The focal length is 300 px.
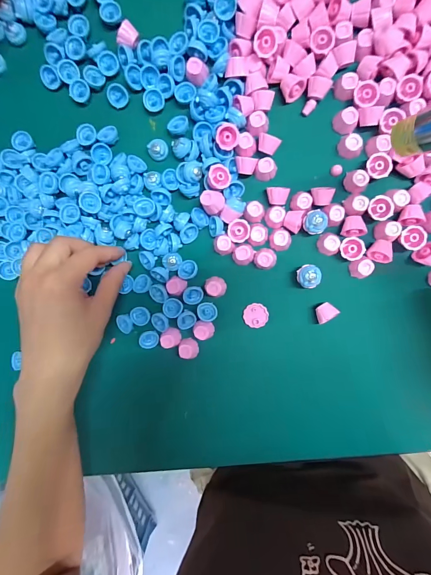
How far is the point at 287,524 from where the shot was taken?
9.21 inches

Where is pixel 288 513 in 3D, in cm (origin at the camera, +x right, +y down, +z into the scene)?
(5.9, 18.4, 24.4)

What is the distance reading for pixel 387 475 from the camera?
1.043ft

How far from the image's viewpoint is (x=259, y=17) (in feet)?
0.792

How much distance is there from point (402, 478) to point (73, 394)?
1.135 ft

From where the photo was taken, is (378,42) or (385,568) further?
(378,42)

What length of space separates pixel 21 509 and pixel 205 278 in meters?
0.248

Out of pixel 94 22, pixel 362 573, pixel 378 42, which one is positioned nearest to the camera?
pixel 362 573

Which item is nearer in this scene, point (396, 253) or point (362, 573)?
point (362, 573)

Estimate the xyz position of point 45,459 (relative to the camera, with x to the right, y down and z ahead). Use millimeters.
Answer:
(-137, 138, 241)

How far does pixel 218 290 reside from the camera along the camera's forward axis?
27.9 cm

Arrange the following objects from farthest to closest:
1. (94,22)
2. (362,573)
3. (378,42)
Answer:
1. (94,22)
2. (378,42)
3. (362,573)

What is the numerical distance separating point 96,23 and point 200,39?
0.102m

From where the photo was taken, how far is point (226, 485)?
1.117ft

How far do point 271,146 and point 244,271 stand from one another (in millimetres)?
115

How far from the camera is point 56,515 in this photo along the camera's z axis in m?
0.254

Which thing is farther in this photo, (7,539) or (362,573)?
(7,539)

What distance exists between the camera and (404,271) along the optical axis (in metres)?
0.273

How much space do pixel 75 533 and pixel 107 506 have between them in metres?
0.712

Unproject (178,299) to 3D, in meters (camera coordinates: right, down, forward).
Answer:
(-0.036, 0.011, 0.291)

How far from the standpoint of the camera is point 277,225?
27.7cm

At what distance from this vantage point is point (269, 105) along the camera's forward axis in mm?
265

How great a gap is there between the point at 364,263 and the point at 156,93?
9.59 inches
